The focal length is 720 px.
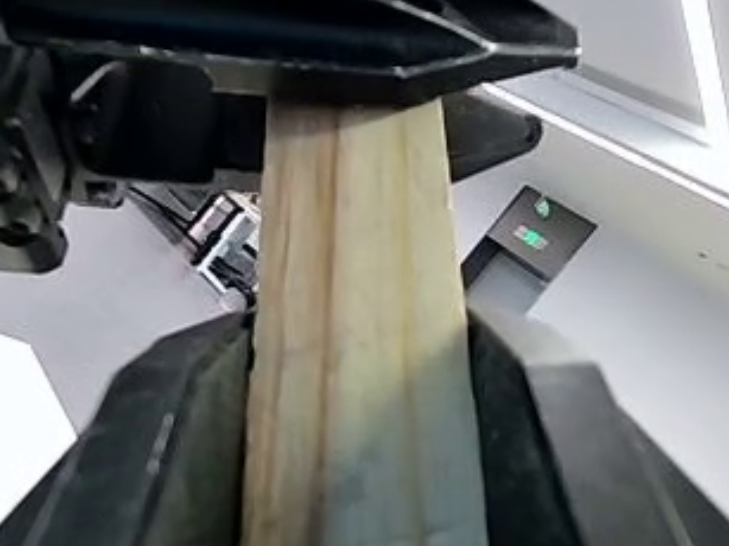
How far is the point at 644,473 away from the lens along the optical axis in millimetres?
64

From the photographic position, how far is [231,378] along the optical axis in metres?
0.09

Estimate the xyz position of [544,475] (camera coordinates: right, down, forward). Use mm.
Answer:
(16, 18, 65)

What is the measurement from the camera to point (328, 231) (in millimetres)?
98

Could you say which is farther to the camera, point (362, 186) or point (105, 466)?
point (362, 186)

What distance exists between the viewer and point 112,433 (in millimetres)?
69

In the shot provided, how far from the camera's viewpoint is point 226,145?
0.528 feet

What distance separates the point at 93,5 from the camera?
0.324 ft

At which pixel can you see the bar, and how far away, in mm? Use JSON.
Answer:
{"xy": [343, 402], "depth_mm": 86}

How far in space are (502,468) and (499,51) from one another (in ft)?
0.20

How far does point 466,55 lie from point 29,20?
0.201 ft

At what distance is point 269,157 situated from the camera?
0.331 feet

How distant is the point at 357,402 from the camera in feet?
0.28

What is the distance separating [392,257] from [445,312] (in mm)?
10

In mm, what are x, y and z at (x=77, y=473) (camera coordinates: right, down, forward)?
(-25, 18, 65)
